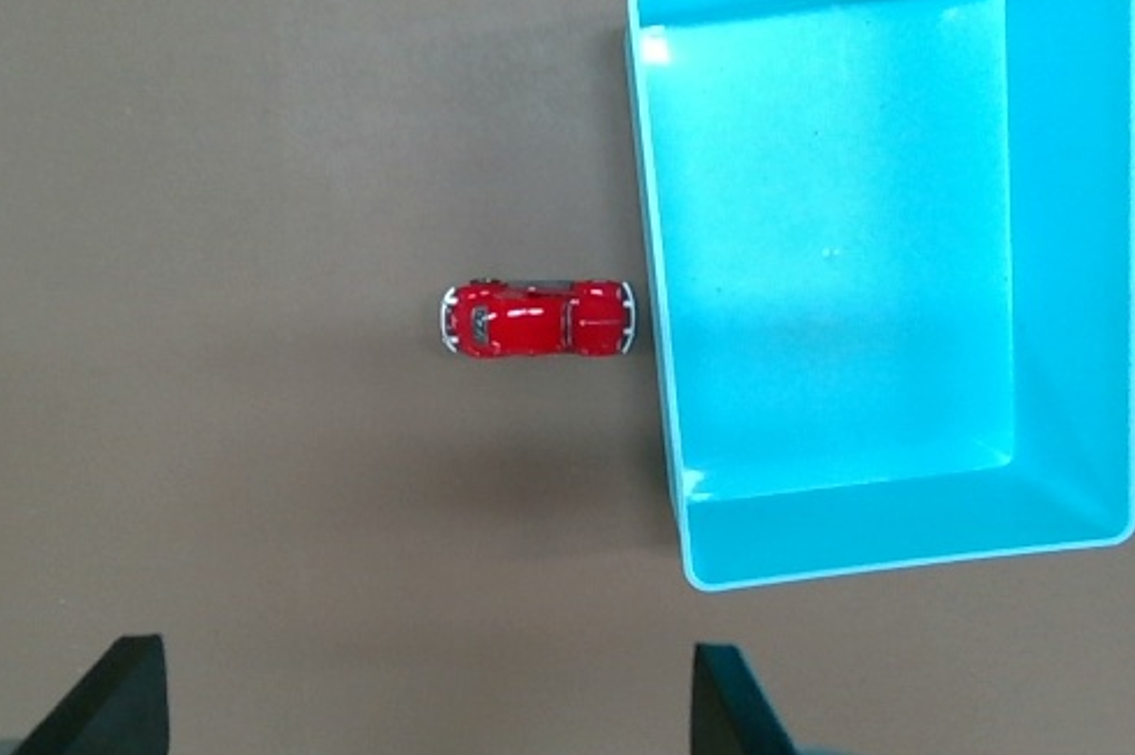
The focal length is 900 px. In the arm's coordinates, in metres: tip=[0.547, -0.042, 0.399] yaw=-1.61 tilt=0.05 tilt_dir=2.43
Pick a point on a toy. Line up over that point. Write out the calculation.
Toy: at (494, 318)
Where the gripper would land: (492, 343)
Offset right in the picture ≈ 0.000 m
Offset up in the picture ≈ 0.015 m
Picture right, in the arm's axes = (cos(yaw), sin(yaw)) = (cos(-1.61), sin(-1.61)) = (-0.039, -0.999)
Picture up, in the arm's axes = (-sin(yaw), cos(yaw)) = (0.999, -0.039)
Move = offset right × picture right + offset up × picture up = 0.000 × (-0.039, -0.999) + 0.015 × (0.999, -0.039) = (0.015, -0.001) m
Target = tip + move = (0.547, -0.042) + (0.015, -0.001) = (0.562, -0.043) m
Length of the move = √(0.015² + (-0.001)²) = 0.015 m
Lined up already (within 0.02 m)? 0.015 < 0.02, so yes
